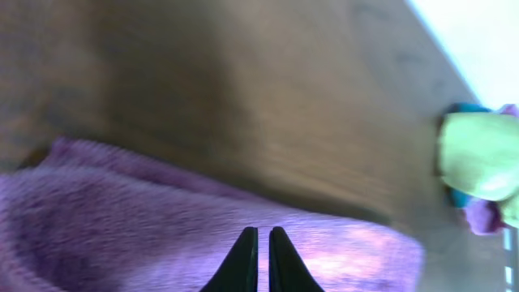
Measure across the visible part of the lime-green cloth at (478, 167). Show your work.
True span ≈ 13.5 cm
Opposite edges: (478, 113), (478, 197)
Apparent span = 197 − 113 = 84 px
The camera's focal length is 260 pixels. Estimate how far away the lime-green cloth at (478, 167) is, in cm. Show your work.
Depth = focal length × true span / apparent span = 260 × 13.5 / 84 = 41.8 cm
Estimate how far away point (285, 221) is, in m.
0.155
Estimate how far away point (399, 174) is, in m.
0.309
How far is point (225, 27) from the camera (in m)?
0.162
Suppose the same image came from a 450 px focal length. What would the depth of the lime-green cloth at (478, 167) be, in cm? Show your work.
Depth = focal length × true span / apparent span = 450 × 13.5 / 84 = 72.3 cm
